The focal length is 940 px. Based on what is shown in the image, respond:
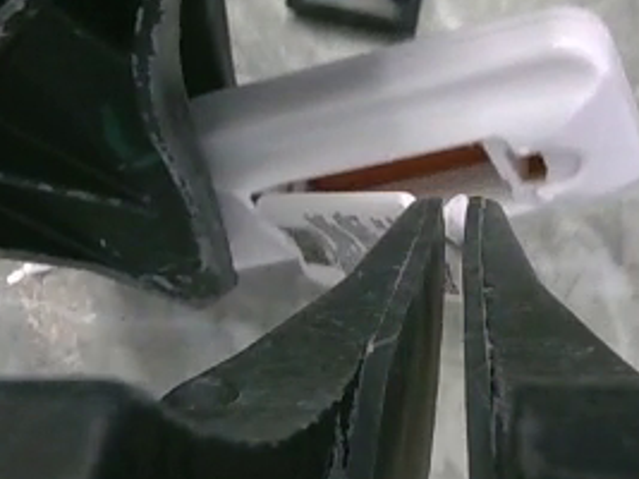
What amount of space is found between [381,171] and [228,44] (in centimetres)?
4.6

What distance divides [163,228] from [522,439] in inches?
6.28

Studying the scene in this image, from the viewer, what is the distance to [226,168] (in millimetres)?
194

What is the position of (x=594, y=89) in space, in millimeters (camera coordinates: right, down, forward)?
(49, -26, 162)

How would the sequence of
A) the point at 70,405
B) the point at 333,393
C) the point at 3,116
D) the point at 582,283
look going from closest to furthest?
the point at 70,405
the point at 333,393
the point at 3,116
the point at 582,283

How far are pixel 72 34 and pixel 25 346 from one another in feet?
0.48

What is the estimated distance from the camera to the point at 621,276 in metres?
0.27

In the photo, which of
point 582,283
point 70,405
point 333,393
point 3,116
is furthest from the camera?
point 582,283

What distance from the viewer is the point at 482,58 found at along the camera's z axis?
0.550ft

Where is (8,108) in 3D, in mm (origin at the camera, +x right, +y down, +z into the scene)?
(-53, -23, 171)

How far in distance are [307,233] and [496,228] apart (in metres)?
0.08

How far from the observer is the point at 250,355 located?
92 mm

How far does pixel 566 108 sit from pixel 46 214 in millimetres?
101

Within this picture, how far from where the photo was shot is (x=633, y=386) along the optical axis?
3.3 centimetres

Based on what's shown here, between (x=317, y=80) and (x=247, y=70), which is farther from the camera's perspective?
(x=247, y=70)

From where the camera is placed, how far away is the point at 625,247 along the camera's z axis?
274mm

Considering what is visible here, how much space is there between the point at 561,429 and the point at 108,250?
0.17m

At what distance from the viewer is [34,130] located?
175mm

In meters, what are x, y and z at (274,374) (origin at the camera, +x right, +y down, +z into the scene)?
(-0.004, 0.011, 0.085)

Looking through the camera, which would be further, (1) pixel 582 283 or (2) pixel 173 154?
(1) pixel 582 283

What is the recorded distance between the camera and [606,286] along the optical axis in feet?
0.90

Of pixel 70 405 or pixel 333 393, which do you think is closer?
pixel 70 405

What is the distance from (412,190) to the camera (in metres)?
0.19
